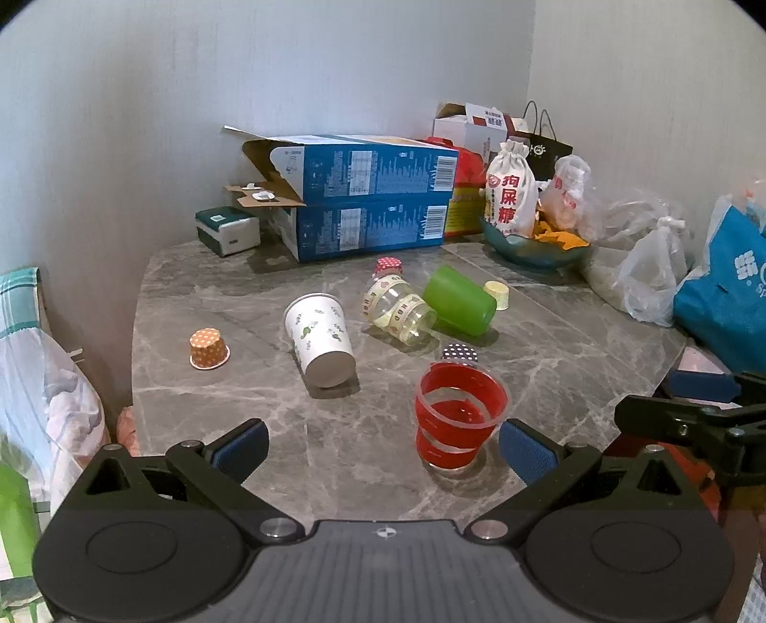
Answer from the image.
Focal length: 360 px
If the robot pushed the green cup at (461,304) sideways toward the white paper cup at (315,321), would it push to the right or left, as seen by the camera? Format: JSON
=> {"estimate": "left"}
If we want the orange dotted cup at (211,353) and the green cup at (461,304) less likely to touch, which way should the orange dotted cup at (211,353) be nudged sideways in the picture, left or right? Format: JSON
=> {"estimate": "left"}
